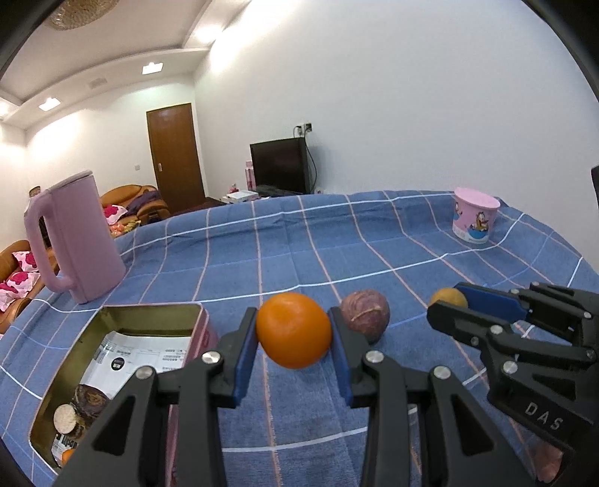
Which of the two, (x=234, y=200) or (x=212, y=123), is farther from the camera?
(x=212, y=123)

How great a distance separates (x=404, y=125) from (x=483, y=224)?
94.5 cm

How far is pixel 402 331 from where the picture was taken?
198 mm

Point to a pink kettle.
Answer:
(75,240)

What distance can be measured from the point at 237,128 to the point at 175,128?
1946 millimetres

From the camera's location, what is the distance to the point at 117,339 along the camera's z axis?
203 millimetres

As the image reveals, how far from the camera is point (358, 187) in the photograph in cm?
142.7

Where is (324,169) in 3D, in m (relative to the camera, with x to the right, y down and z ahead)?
(0.231, -0.650, 1.614)

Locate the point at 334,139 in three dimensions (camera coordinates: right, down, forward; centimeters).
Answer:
(28.5, -80.1, 141.7)

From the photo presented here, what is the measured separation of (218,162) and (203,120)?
989mm

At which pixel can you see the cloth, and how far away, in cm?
[300,255], 35.6 cm

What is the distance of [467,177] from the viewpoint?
2.615 feet

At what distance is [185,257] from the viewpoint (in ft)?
1.234

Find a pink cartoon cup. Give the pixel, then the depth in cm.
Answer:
(474,221), 31.9 cm

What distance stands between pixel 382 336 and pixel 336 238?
22.1 centimetres

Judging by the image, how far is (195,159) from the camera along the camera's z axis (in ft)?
12.602

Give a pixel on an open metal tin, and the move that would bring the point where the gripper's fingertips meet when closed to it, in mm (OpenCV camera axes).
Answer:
(112, 322), offset (-217, 46, 74)

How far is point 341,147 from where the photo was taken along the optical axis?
4.573ft

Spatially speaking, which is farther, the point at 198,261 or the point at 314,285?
the point at 198,261

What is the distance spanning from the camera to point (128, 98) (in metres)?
2.534

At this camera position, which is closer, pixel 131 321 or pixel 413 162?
pixel 131 321

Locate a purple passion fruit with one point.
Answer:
[365,315]
